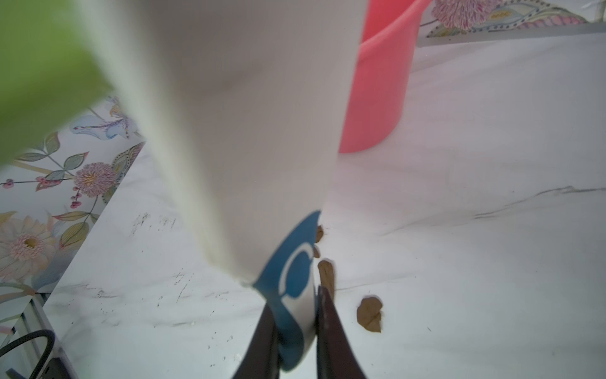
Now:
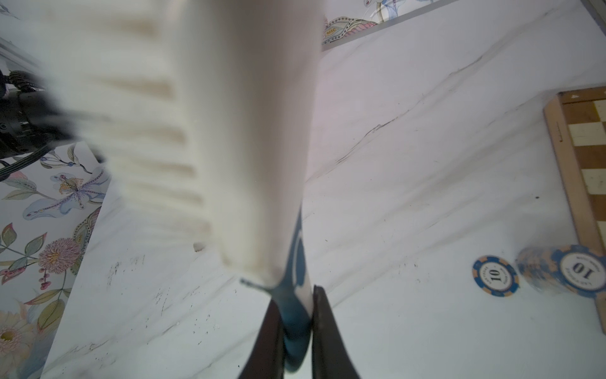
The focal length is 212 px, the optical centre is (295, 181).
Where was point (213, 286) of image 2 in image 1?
[246, 302]
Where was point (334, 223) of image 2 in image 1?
[448, 309]
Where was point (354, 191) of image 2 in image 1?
[497, 275]
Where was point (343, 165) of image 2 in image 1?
[482, 225]
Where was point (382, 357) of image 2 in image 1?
out of view
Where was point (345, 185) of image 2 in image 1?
[481, 257]
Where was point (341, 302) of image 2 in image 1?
out of view
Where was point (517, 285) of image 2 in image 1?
out of view
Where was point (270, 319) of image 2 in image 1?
on the gripper
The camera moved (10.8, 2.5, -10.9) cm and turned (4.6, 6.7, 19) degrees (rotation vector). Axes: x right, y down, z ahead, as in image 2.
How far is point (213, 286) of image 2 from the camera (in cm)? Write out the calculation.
Match in image 1: (246, 302)
Lens distortion: small, but non-square pixels can throw off triangulation
Depth by eye: about 39.5 cm
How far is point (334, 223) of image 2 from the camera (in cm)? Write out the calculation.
Match in image 1: (448, 309)
Lens distortion: small, but non-square pixels can throw off triangulation
Depth by eye: about 34.4 cm
